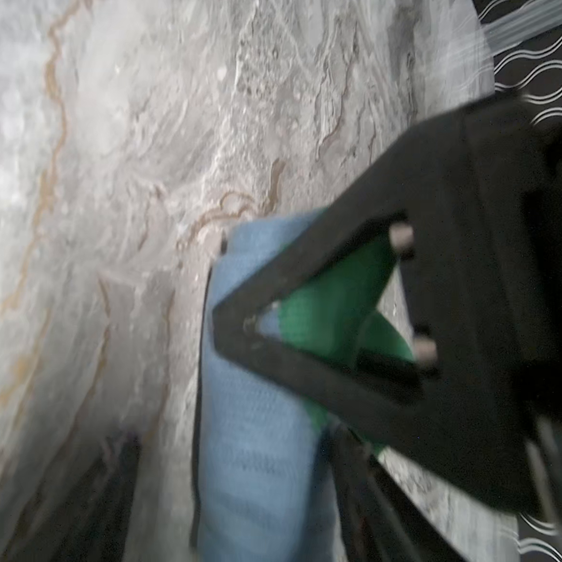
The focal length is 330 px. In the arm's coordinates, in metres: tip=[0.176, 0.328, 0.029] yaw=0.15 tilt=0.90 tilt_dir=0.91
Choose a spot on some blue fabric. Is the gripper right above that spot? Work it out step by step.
Blue fabric: at (268, 512)
Where the gripper would land: (230, 451)
Gap right in the image ≈ 0.006 m
Gap up in the image ≈ -0.014 m
Image right, in the arm's axes = (cos(yaw), sin(yaw)) = (cos(0.15), sin(0.15)) = (0.989, 0.149)
Image up, in the arm's axes = (-sin(yaw), cos(yaw)) = (-0.149, 0.989)
Move = gap right * image right + gap up * image up = 0.006 * (0.989, 0.149) + (-0.014) * (-0.149, 0.989) = (0.008, -0.013) m
Target = tip + move = (0.176, 0.328) + (0.008, -0.013) = (0.184, 0.315) m
Length of the move = sqrt(0.008^2 + (-0.013)^2) = 0.015 m
Lined up (within 0.02 m)? 0.015 < 0.02, so yes
